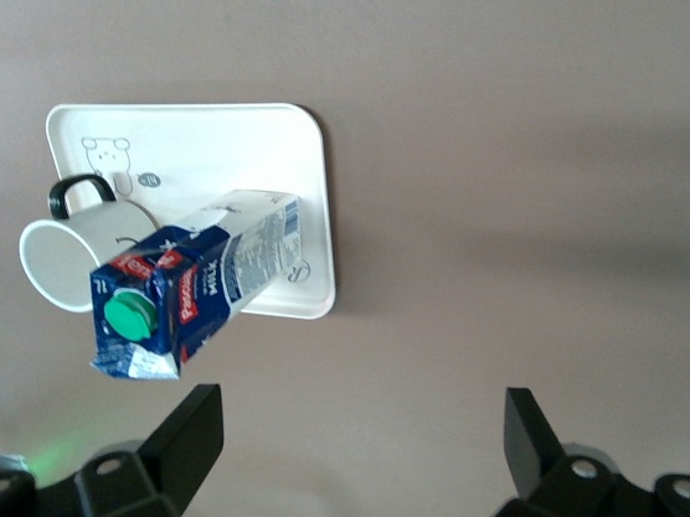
### Suppose the milk at (188, 290) is slid to the right in the camera's view while the gripper stays still. Relative to the gripper, is the milk at (188, 290) moving toward it or away from it?
[A] toward it
[B] away from it
A

### Which gripper side, right or left, should face away from the milk at (188, 290) for a sideways push, as the camera sees it?
[A] right
[B] left
A

